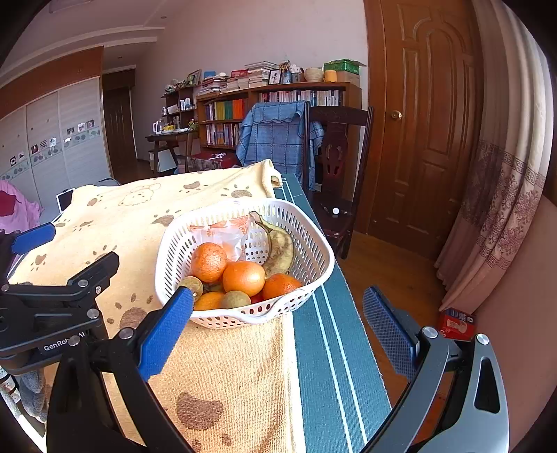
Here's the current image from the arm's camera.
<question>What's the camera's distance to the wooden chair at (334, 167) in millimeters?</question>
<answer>1162 millimeters.</answer>
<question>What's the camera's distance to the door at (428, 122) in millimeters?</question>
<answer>966 millimeters.</answer>
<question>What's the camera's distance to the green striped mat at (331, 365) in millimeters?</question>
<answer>171 millimeters.</answer>
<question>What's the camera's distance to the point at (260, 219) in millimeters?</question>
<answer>275 millimeters.</answer>
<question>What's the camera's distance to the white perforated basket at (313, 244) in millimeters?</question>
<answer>224 millimeters.</answer>
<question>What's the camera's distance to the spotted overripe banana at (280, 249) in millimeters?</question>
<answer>244 millimeters.</answer>
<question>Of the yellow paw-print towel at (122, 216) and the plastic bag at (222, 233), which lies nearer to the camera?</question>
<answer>The plastic bag.</answer>
